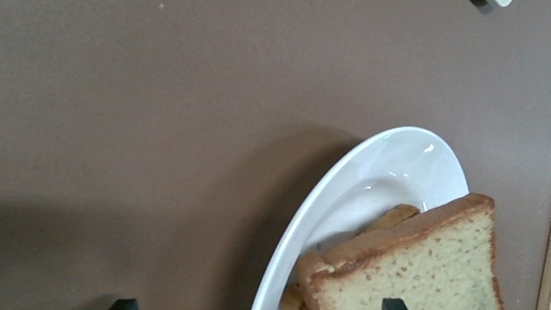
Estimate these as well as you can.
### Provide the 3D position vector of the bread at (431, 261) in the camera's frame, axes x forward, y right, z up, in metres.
(0.205, 0.072, -0.055)

